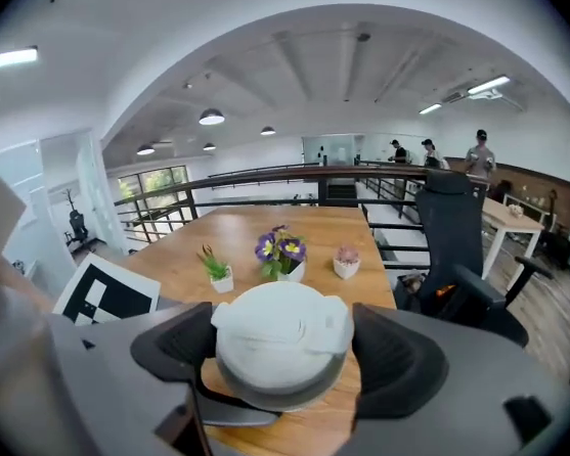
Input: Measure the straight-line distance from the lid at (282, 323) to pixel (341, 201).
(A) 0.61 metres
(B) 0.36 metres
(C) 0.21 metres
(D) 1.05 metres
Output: D
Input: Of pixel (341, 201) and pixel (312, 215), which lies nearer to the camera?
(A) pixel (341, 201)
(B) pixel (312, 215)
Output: B
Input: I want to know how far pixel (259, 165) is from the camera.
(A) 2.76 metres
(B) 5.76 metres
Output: B
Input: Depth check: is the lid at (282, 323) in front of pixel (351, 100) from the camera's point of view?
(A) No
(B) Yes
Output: B
